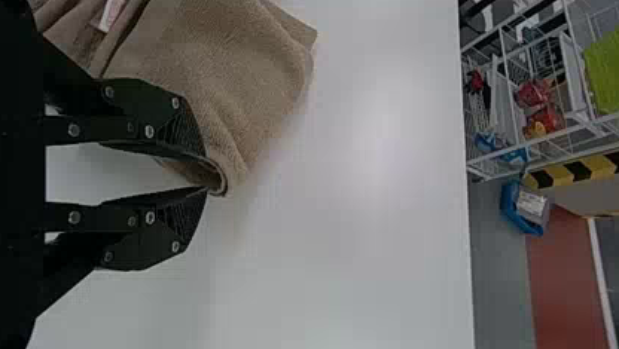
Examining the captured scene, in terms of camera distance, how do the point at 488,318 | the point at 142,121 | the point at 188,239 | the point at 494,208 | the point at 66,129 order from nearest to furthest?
the point at 66,129, the point at 142,121, the point at 188,239, the point at 488,318, the point at 494,208

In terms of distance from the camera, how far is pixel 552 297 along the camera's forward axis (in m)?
1.921

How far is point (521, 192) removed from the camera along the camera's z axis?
1.854 meters

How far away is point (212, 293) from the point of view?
24.6 centimetres

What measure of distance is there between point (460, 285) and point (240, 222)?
272mm

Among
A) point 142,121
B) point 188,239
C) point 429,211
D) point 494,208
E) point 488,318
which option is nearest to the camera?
point 142,121

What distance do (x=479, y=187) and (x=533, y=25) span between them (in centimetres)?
133.4

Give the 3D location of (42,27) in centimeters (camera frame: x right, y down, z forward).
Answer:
(-18.6, -10.3, 22.6)

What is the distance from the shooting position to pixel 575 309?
6.572 ft

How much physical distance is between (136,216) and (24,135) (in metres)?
0.056

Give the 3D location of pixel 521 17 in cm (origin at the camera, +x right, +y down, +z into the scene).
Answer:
(109.7, -81.6, 162.8)

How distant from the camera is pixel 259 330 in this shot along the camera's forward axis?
0.255 metres

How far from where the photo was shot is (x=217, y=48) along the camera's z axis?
0.264m

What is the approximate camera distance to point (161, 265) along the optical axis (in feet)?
0.769

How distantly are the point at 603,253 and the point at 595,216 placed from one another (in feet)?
1.126

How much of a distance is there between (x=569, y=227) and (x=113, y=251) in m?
2.885

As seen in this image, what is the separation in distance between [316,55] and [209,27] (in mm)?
132

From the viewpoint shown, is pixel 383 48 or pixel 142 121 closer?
pixel 142 121

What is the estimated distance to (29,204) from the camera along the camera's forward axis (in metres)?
0.090

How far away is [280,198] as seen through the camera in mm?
294

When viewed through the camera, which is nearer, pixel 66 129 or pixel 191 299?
pixel 66 129

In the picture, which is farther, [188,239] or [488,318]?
[488,318]

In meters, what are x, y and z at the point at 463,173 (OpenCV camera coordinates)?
(0.208, -0.002, 0.431)
